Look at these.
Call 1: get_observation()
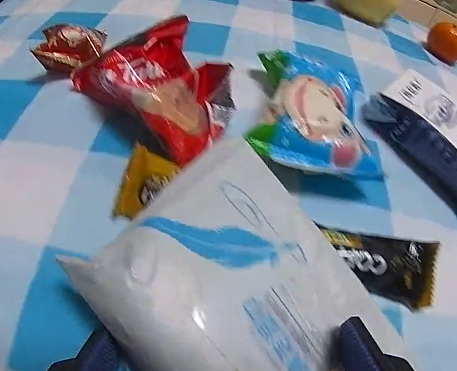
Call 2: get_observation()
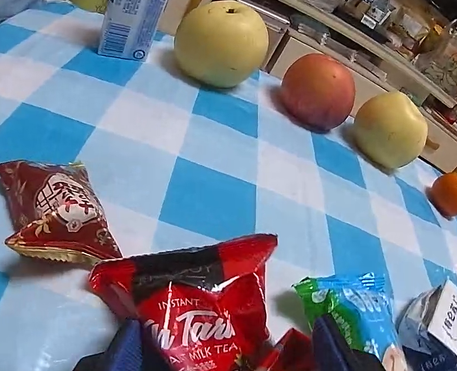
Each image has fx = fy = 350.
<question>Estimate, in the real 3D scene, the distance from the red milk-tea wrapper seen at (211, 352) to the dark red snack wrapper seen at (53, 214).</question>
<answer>81 millimetres.</answer>
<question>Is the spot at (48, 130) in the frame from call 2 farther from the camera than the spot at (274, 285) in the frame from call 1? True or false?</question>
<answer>True.</answer>
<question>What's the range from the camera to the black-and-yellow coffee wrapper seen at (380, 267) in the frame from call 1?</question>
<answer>148 millimetres.</answer>
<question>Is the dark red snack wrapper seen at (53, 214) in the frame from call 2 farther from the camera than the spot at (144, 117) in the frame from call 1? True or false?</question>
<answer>False.</answer>
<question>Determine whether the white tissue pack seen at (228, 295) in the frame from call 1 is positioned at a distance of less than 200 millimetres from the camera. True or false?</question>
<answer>True.</answer>
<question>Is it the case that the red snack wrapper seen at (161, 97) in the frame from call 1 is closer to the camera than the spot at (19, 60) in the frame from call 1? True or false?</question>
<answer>True.</answer>
